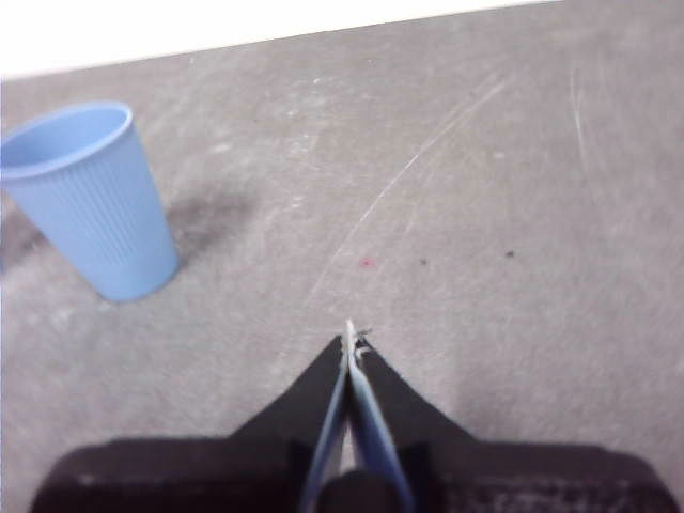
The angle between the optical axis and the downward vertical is 50 degrees.
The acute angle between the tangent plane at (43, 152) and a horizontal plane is 87 degrees.
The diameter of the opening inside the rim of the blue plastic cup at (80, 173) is 8 centimetres.
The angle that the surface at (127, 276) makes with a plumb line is 2 degrees.
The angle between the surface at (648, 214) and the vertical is 90 degrees.
